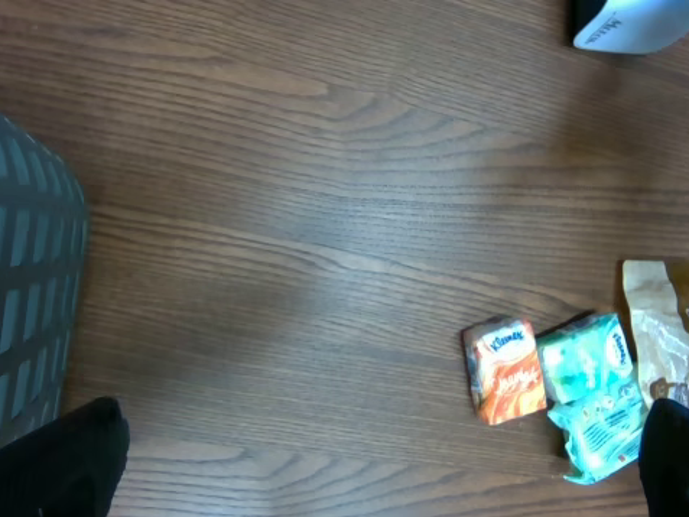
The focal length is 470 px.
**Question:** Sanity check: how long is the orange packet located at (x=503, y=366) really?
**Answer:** ~7.8 centimeters

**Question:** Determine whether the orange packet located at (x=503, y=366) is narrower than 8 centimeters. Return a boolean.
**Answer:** True

